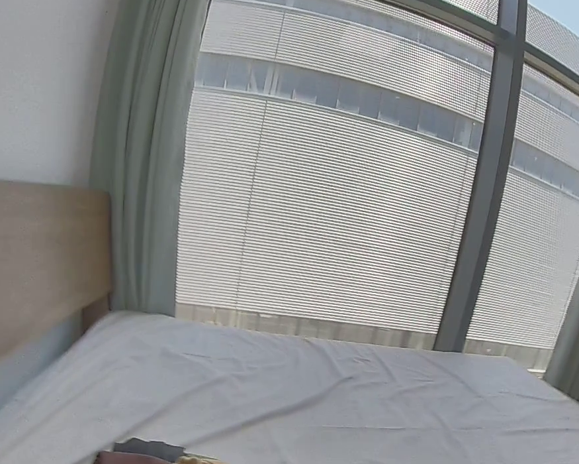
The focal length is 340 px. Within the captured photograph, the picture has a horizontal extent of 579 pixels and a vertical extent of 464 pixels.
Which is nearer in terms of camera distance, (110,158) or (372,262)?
(110,158)

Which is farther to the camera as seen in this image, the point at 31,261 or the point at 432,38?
the point at 432,38

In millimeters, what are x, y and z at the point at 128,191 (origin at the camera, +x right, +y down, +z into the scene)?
(-610, -173, 1283)

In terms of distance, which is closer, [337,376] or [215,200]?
[337,376]

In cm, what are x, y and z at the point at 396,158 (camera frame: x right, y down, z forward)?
(48.9, -35.4, 158.3)

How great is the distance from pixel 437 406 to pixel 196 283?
1089mm

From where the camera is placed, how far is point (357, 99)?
1558 millimetres

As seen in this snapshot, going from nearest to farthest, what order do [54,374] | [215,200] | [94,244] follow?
[54,374] < [94,244] < [215,200]

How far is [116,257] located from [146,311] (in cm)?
24.9

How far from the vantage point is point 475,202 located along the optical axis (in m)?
1.605

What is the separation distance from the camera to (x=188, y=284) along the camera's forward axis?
147.5 centimetres

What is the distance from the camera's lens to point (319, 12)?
5.036ft

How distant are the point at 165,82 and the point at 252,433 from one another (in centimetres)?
123.0

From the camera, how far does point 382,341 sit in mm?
1596

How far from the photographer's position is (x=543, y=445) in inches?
27.78

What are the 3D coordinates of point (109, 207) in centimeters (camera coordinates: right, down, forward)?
(-70.3, -12.3, 129.8)

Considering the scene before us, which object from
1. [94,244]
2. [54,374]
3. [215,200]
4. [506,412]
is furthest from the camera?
[215,200]

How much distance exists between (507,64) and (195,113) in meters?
1.517

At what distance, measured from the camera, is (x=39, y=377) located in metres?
0.716

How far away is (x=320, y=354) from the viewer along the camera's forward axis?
3.930 feet

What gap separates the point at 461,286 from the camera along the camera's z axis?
1.572m

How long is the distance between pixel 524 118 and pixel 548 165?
11.16 inches

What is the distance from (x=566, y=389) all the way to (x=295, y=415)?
1.813 m
